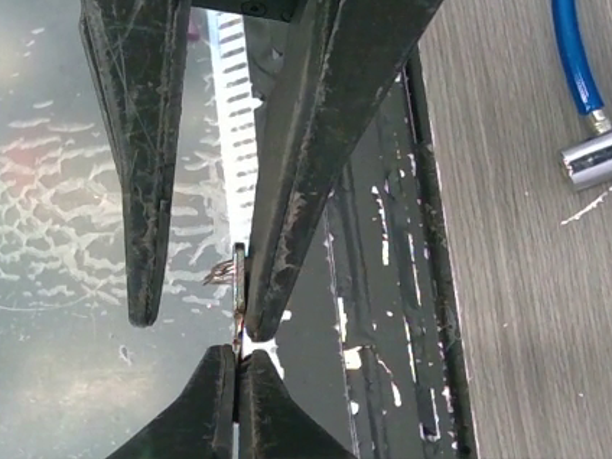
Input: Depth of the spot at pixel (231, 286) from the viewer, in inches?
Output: About 16.5in
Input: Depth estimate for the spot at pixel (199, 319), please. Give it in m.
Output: About 0.422m
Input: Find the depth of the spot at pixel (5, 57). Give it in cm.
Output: About 52.0cm
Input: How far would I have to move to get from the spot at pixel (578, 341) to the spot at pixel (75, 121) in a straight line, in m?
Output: About 0.384m
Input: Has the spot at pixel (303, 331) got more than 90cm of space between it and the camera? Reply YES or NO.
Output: NO
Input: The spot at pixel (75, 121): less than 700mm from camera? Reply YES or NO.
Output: YES
